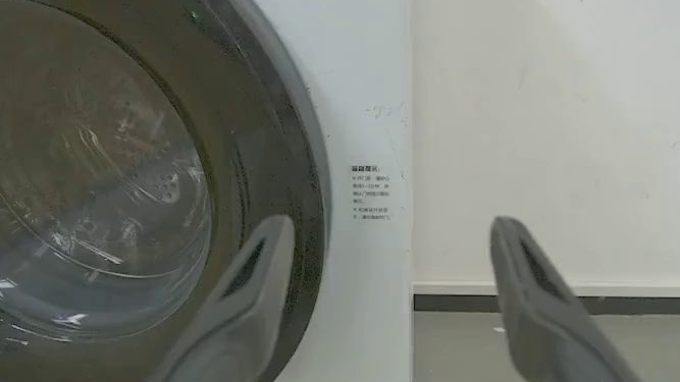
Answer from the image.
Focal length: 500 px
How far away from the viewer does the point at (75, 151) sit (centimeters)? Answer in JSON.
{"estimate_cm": 46.9}
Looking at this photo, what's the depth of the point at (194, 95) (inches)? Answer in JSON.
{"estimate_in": 13.9}
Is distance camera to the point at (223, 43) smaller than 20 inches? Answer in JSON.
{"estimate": true}
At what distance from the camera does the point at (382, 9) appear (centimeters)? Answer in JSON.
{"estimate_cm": 34.3}
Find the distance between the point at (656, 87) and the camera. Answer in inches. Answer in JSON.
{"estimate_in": 31.8}
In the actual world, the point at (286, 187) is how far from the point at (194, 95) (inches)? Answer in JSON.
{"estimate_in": 3.5}
